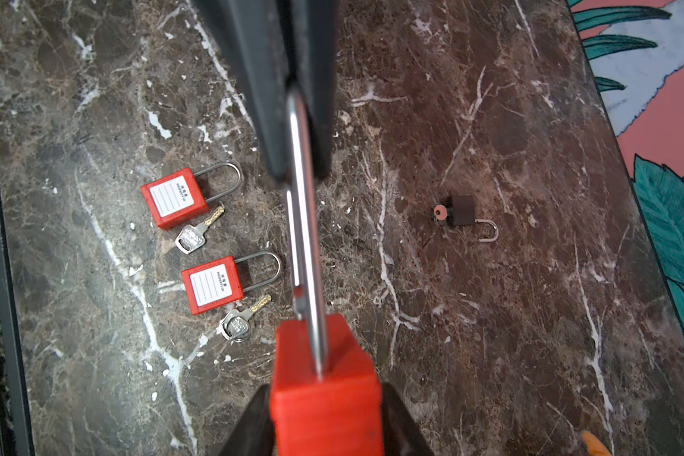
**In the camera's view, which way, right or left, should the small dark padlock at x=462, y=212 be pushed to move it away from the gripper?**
Right

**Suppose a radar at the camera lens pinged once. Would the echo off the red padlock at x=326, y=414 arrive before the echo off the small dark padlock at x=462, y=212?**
Yes

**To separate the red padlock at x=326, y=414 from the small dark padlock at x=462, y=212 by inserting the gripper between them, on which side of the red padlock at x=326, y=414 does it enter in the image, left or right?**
Right

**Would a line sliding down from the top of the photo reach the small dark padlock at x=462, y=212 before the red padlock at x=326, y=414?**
Yes

